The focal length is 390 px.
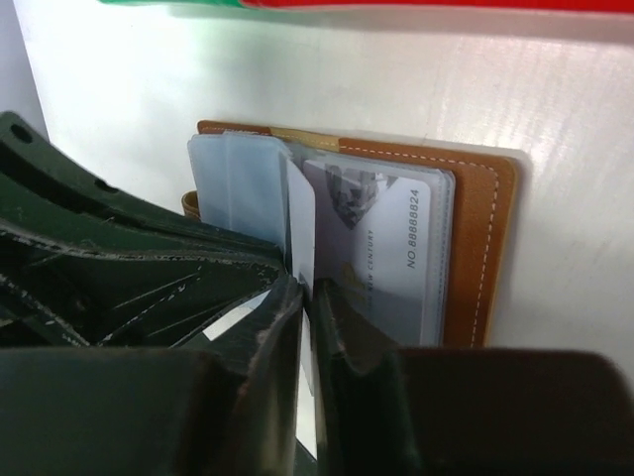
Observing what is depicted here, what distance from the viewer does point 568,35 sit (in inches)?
3.42

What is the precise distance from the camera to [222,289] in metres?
0.162

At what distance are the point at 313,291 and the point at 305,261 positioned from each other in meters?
0.023

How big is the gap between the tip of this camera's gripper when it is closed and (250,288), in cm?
3.3

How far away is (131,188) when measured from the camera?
32.4 centimetres

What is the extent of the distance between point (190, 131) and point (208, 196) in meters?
0.054

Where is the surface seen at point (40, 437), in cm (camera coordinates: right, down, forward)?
(-2.0, 1.5, 2.8)

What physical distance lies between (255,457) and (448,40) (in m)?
0.110

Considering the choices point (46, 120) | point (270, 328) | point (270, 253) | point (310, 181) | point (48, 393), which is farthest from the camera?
point (46, 120)

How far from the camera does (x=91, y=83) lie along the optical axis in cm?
32.1

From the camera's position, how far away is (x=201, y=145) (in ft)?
0.595

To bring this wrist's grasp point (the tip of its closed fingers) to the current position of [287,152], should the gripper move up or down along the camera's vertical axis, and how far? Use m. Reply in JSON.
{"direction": "up", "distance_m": 0.051}

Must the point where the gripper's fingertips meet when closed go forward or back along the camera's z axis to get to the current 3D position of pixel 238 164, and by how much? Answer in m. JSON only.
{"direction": "forward", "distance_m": 0.021}

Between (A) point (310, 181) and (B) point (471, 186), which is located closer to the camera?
(B) point (471, 186)

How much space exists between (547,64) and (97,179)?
0.506 ft

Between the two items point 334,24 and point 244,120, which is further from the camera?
point 244,120

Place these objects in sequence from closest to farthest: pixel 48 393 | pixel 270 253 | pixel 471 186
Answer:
pixel 48 393, pixel 471 186, pixel 270 253

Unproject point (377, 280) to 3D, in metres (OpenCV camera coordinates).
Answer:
(0.025, 0.016, 0.142)

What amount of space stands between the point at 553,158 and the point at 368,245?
0.064 meters

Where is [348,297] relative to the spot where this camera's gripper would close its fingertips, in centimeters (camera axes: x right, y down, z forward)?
(1.7, 0.6, 0.6)

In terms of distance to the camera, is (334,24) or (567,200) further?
(334,24)

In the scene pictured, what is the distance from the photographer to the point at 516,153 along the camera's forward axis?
0.333 ft

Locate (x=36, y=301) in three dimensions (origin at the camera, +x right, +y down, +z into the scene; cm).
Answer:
(-8.7, 2.1, 12.1)

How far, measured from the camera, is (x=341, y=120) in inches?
5.48

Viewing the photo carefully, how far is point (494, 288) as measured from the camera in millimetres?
115

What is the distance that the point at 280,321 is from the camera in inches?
3.69

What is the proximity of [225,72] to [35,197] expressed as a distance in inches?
3.87
